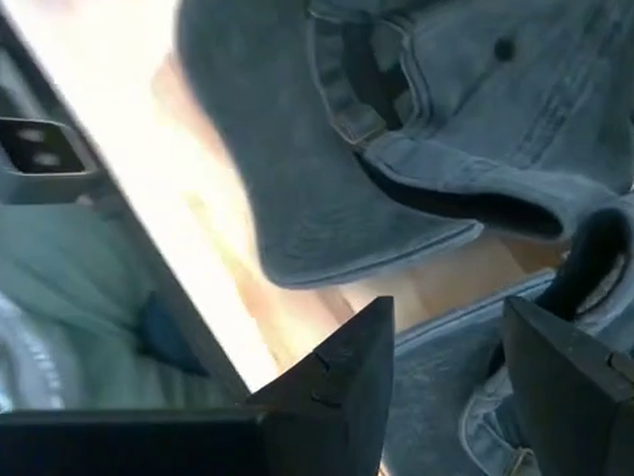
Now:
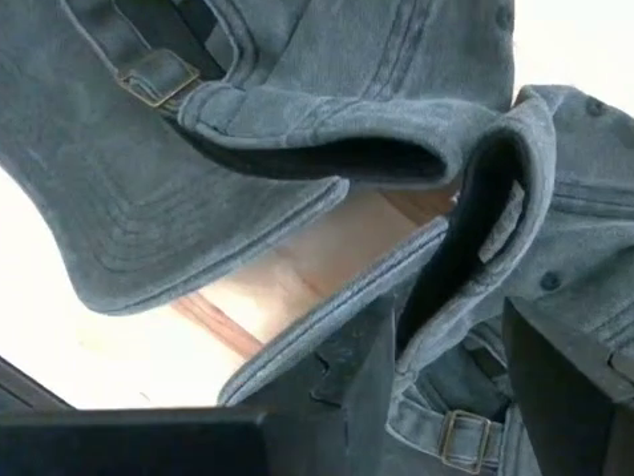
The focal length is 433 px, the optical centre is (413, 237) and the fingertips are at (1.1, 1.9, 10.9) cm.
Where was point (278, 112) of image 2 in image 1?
[439, 163]
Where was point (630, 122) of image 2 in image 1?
out of view
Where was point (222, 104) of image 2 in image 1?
[399, 150]
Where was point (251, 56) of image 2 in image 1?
[427, 117]
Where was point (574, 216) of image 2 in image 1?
out of view
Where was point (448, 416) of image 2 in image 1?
[519, 452]
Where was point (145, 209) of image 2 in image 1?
[324, 216]
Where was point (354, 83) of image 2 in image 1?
[501, 150]
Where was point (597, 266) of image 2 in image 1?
out of view
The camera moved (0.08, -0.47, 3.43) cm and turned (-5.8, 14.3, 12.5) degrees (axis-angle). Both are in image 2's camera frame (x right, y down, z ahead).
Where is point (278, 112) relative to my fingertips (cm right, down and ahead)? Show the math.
Match in image 1: (439, 163)
Lens distortion: small
Corrected for the turn = (439, 163) rotated by (5.8, -14.3, -12.5) degrees = (307, 123)
Shift in x = 307 − 278 = 29 px
Pixels from centre = 307 − 413 = -106 px
Depth = (focal length × move right − pixels from centre × move ahead) ÷ shift = (433 × 0.08 − (-106) × 3.43) ÷ 29 = (34.64 − (-363.58)) ÷ 29 = 398.22 ÷ 29 = 13.7 cm
Right of the camera = (x − centre x) × depth ÷ focal length = (278 − 413) × 13.7 ÷ 433 = -4.3 cm
Down from the camera = (y − centre y) × depth ÷ focal length = (112 − 237) × 13.7 ÷ 433 = -4.0 cm
Offset = (right, down, depth) − fingertips = (-4.3, -4.0, 13.7) − (1.1, 1.9, 10.9) = (-5.4, -5.9, 2.8) cm
Between the fingers? no
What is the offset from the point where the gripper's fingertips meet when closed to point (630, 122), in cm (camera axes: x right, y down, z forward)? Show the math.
Match in image 1: out of view, so can't triangulate
Depth ≈ 15.2 cm
Right of the camera = (x − centre x) × depth ÷ focal length = (630 − 413) × 15.2 ÷ 433 = 7.6 cm
Down from the camera = (y − centre y) × depth ÷ focal length = (122 − 237) × 15.2 ÷ 433 = -4.0 cm
Offset = (right, down, depth) − fingertips = (7.6, -4.0, 15.2) − (1.1, 1.9, 10.9) = (6.5, -5.9, 4.3) cm
Between the fingers? no
